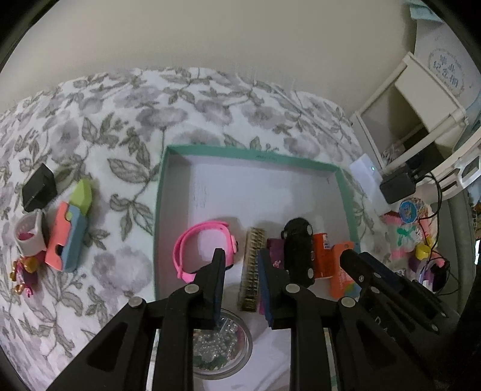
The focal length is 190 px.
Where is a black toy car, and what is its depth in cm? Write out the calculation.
Location: (298, 249)
Opposite edges: (283, 253), (313, 252)
Apparent span = sqrt((313 - 283)**2 + (253 - 252)**2) = 30 px
Physical span ~ 3.0 cm
Distance = focal length * physical span / apparent span = 190 * 3.0 / 30 = 19.0 cm
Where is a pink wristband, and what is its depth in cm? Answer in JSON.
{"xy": [201, 246], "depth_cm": 17.4}
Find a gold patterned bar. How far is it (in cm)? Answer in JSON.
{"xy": [252, 267], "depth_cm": 16.2}
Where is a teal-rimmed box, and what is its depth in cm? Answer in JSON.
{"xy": [252, 154], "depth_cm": 20.5}
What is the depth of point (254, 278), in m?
0.16
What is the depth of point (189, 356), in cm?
4.3
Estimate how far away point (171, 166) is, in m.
0.19
